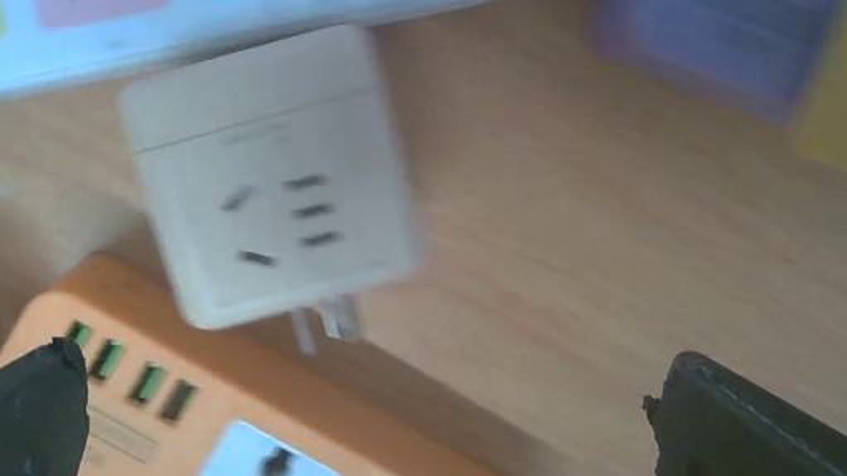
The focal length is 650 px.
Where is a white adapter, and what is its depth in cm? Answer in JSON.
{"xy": [266, 146], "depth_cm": 13.7}
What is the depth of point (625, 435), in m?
0.208
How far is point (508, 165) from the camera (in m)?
0.197
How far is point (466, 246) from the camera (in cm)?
19.9
